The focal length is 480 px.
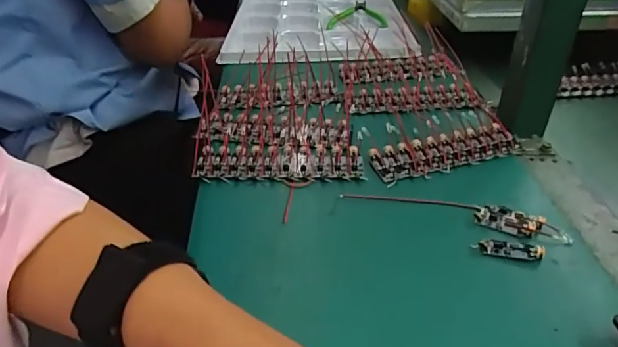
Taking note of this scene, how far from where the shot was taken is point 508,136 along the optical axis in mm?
495

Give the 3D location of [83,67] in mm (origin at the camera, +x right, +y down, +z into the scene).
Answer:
(-323, -152, 698)

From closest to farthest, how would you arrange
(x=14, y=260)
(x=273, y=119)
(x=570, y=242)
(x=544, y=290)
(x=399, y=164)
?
1. (x=14, y=260)
2. (x=544, y=290)
3. (x=570, y=242)
4. (x=399, y=164)
5. (x=273, y=119)

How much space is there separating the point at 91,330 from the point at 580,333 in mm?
287

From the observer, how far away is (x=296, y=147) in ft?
1.57

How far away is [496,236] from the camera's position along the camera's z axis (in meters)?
0.38

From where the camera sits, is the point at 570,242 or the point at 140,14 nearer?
the point at 570,242

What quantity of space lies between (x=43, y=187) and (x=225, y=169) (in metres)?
0.21

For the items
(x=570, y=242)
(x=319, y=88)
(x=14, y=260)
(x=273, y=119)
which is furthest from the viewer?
(x=319, y=88)

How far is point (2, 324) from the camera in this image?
236 millimetres

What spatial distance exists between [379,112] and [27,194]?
38.2cm

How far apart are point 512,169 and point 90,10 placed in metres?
0.56

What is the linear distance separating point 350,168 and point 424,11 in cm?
54.9

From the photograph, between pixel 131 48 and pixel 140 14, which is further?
pixel 131 48

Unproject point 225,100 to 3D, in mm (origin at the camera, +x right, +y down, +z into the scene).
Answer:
(-95, -83, 551)

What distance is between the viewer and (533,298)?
1.084 feet

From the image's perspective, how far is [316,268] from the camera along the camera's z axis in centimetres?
36.7

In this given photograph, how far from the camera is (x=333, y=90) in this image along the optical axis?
0.58 meters

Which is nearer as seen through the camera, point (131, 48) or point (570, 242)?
point (570, 242)

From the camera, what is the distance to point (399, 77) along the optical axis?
62.0 centimetres

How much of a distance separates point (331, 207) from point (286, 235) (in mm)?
47

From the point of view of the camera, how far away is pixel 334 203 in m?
0.41

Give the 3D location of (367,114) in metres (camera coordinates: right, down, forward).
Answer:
(0.066, -0.066, 0.539)
